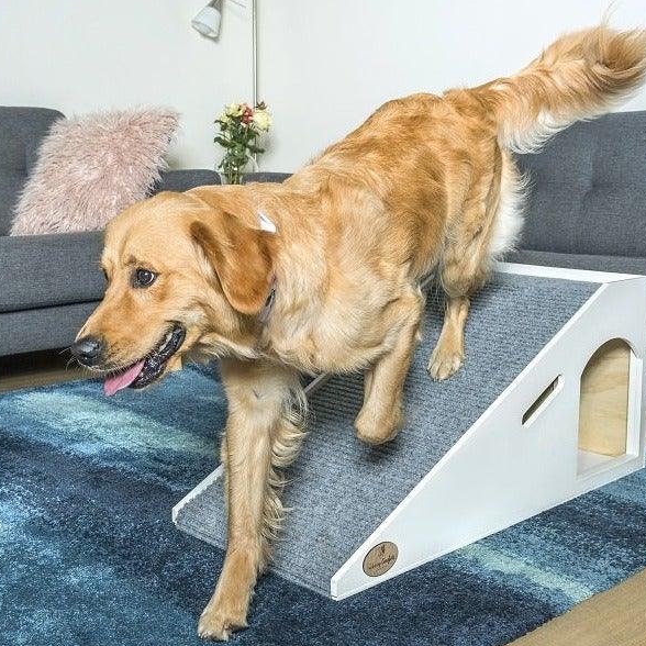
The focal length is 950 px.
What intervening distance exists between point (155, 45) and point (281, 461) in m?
3.67

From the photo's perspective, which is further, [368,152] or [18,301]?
[18,301]

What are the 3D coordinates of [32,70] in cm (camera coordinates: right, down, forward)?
(-141, -122, 457)

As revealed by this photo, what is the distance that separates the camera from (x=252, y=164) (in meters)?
5.36

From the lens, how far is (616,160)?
330 centimetres

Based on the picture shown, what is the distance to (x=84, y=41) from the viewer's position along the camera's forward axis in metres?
4.73

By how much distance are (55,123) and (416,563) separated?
9.74 ft

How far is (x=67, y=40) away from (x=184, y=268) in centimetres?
353

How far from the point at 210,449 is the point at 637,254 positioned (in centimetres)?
157

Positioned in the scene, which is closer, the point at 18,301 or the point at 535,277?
the point at 535,277

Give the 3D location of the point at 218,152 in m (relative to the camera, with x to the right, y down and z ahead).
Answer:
(-0.60, -0.98, 5.43)

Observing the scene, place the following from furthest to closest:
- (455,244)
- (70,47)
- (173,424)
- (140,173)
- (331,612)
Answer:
(70,47)
(140,173)
(173,424)
(455,244)
(331,612)

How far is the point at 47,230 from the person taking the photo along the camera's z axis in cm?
375

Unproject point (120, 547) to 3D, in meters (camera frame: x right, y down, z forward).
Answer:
(-0.43, 0.47, 2.03)

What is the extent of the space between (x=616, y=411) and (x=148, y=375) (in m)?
1.42

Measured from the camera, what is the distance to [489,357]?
2.24 m

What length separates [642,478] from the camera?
2435 millimetres

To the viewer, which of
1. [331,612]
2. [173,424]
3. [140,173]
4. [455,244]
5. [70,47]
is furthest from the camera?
[70,47]

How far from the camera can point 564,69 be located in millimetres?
2509

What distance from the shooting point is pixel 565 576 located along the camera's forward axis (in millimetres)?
1865

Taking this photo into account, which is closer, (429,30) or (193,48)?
(429,30)

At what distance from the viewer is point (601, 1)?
371 cm

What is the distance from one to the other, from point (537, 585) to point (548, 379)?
0.45 meters
